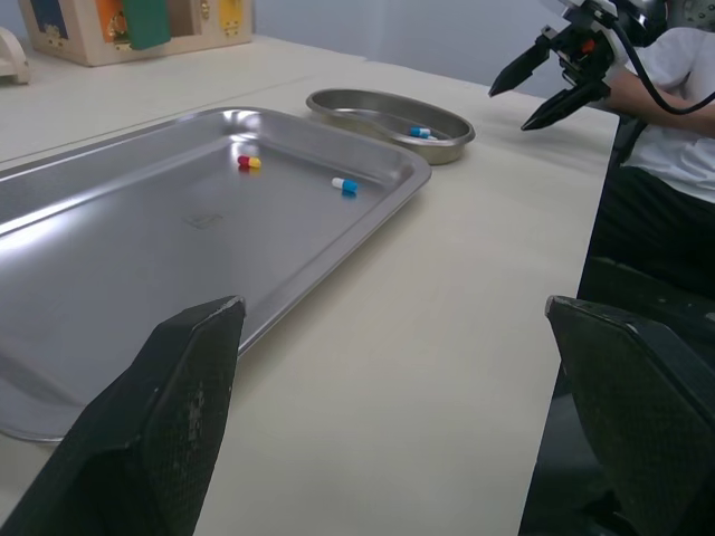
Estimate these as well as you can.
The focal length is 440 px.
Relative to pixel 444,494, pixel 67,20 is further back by 35.5 cm.
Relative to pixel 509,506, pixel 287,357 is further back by 4.3 cm.
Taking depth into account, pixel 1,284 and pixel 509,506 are 25.3 cm apart.
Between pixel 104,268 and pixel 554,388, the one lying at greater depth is pixel 104,268.
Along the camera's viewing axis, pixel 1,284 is 21.7 cm out.
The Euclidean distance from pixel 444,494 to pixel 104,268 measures 20.3 cm.
